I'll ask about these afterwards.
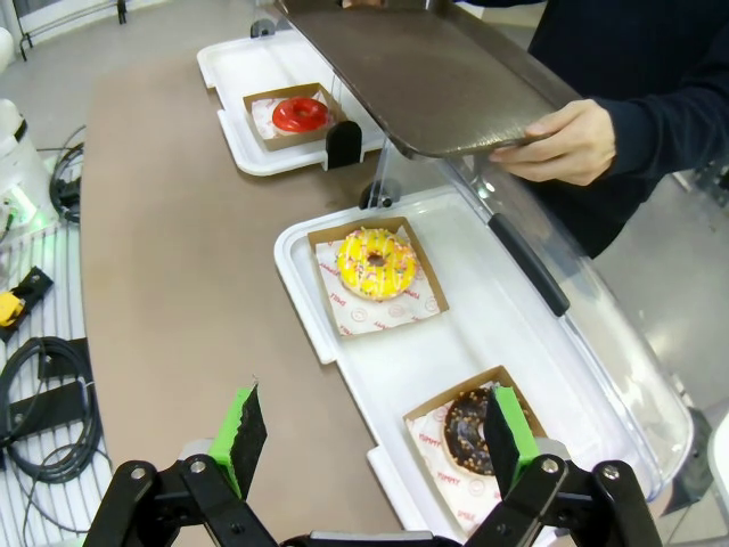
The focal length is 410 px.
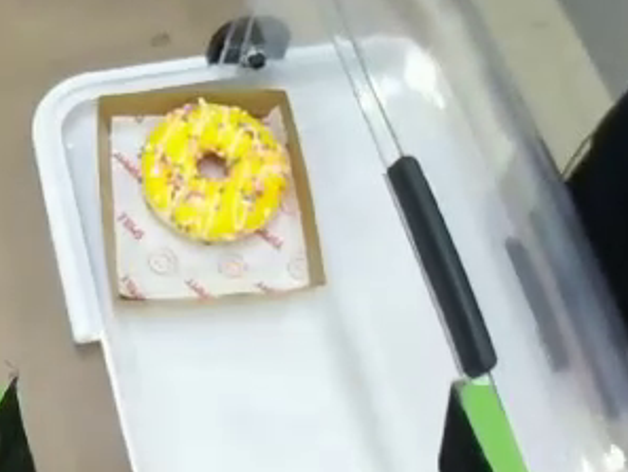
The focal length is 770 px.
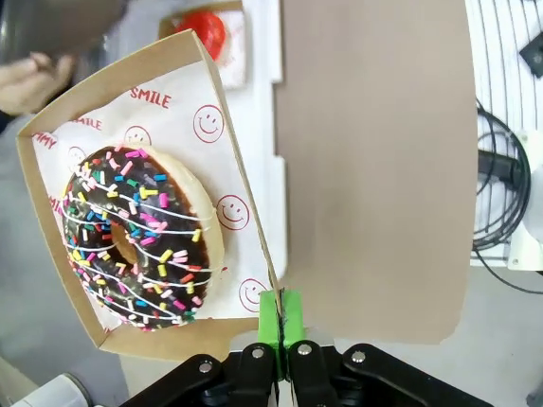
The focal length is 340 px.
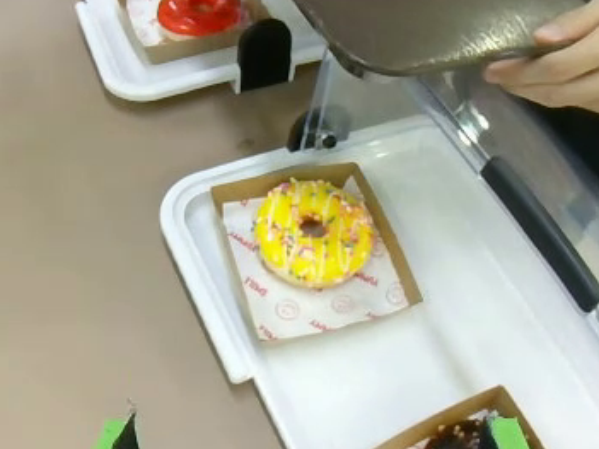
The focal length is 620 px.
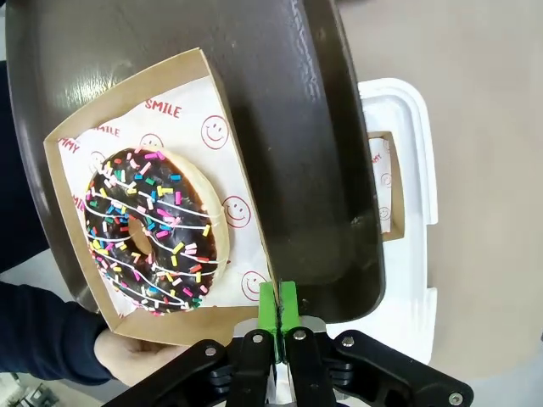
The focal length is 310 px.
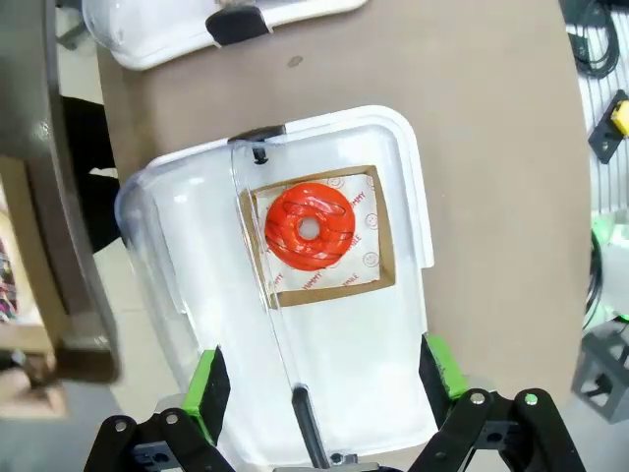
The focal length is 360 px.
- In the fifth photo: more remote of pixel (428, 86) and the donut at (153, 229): Pixel (428, 86).
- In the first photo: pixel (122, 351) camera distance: 41.2 centimeters.
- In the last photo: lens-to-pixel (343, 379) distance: 43.6 centimeters.
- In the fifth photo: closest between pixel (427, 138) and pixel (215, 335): Pixel (215, 335).
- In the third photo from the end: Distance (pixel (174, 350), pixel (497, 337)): 25.3 centimeters.
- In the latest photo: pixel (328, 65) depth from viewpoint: 34.9 centimeters.
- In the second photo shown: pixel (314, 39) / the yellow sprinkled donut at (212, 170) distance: 12.0 centimeters.
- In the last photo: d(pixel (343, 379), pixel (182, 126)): 36.7 centimeters.
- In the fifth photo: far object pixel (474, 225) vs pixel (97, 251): Pixel (474, 225).
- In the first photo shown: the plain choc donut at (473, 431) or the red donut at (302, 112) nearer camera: The plain choc donut.
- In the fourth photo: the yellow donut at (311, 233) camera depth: 47.6 centimeters.
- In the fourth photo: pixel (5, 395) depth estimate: 40.1 centimeters.
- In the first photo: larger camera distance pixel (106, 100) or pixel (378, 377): Pixel (106, 100).
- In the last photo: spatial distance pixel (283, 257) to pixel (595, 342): 170.4 centimeters.
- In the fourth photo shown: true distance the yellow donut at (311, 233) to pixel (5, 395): 26.2 centimeters.
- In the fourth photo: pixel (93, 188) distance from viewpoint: 51.7 centimeters.
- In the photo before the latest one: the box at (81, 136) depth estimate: 16.0 centimeters.
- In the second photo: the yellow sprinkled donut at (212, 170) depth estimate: 49.0 centimeters.
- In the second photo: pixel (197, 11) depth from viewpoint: 56.0 centimeters.
